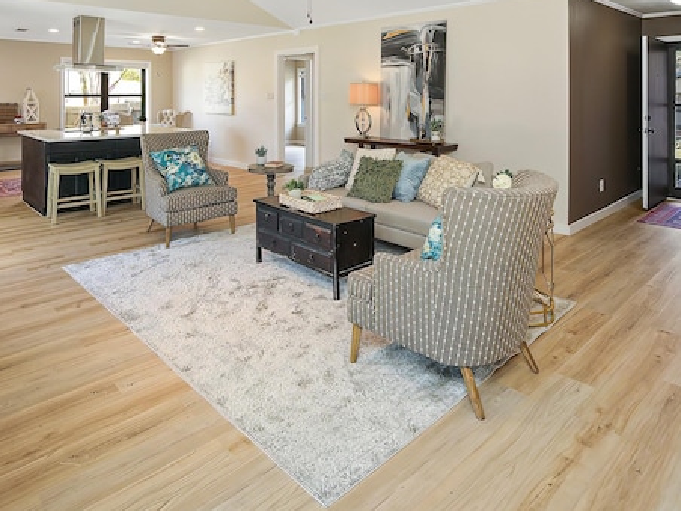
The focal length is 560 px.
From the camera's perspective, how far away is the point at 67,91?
10409mm

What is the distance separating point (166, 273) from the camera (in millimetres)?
4273

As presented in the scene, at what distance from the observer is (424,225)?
13.9 ft

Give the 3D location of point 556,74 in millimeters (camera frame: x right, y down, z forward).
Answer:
(2085, -1754, 5581)

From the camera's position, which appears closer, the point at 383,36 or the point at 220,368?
the point at 220,368

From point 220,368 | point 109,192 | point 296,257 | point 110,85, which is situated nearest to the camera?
point 220,368

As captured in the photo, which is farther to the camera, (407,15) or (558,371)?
(407,15)

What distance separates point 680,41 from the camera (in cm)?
706

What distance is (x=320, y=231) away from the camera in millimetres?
3896

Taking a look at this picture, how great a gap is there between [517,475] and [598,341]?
1480mm

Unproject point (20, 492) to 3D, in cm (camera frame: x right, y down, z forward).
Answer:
(-113, 83, 189)

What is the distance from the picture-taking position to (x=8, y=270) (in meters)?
4.30

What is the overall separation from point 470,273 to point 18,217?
5.58 m

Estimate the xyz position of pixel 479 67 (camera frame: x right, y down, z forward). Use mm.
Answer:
(1491, -2031, 6145)

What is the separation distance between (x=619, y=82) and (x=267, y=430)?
6203 millimetres

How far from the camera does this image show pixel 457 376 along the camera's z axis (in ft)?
9.24

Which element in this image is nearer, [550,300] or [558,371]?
[558,371]

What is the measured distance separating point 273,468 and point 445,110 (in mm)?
5276

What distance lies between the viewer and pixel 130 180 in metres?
6.84

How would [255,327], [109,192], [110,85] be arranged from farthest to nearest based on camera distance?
[110,85] → [109,192] → [255,327]

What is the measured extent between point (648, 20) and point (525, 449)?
22.2 ft

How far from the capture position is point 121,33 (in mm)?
8641

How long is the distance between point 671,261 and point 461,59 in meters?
2.98
